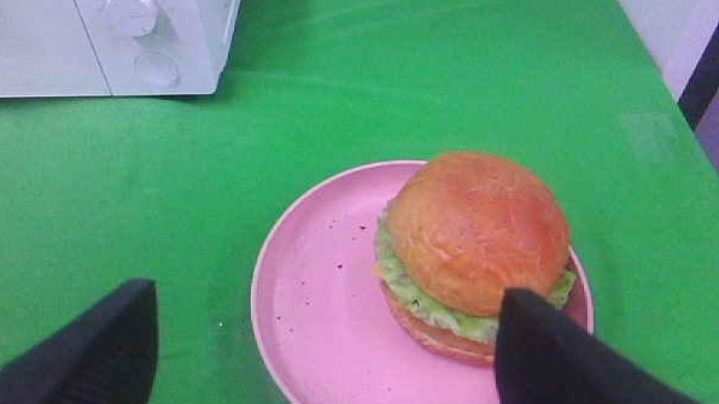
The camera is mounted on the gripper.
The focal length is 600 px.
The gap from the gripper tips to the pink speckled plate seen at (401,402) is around 10.3 inches.
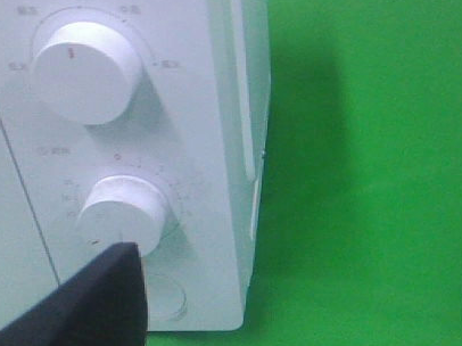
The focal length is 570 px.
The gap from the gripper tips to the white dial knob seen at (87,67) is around 5.1 inches.
